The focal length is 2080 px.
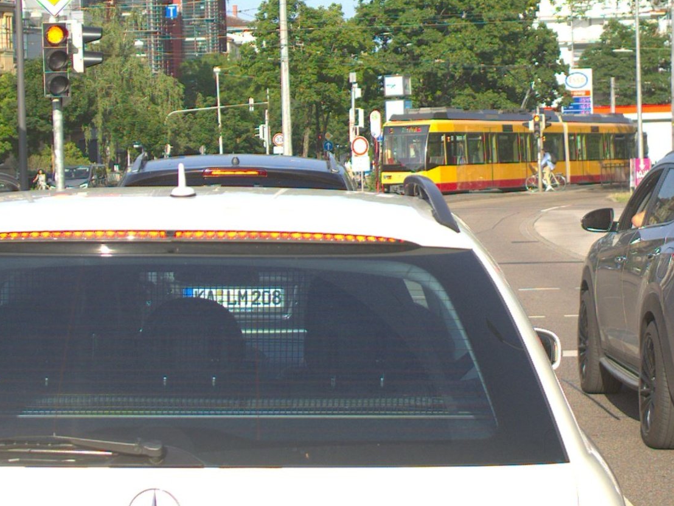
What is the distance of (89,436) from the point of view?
3267 millimetres

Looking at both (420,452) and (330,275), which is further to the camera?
(330,275)

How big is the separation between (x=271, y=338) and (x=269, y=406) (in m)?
0.15

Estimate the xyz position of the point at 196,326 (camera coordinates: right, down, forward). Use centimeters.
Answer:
(-25, 13, 367)

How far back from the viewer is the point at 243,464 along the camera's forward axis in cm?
326

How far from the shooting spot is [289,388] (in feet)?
11.1

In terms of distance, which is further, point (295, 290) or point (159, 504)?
point (295, 290)

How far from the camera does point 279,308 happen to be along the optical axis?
370 centimetres

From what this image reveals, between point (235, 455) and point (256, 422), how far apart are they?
0.40 feet

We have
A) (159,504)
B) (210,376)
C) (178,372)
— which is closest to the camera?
(159,504)

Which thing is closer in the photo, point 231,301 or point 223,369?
point 231,301

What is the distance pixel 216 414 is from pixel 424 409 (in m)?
0.35

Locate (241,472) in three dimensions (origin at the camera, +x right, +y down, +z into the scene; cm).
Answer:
(-15, 34, 330)

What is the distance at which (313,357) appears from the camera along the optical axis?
3.66m

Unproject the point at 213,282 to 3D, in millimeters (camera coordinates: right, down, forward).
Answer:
(-216, 50, 3633)

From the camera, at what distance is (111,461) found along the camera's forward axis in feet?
11.0

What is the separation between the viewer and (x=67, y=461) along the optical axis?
3.42 meters

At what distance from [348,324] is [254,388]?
24cm

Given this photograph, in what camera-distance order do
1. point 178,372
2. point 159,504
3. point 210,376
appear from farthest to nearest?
point 210,376, point 178,372, point 159,504

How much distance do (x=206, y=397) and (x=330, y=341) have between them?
42cm

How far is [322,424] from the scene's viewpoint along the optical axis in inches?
155

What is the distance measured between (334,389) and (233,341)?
20 cm

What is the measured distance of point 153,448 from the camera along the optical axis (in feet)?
10.9
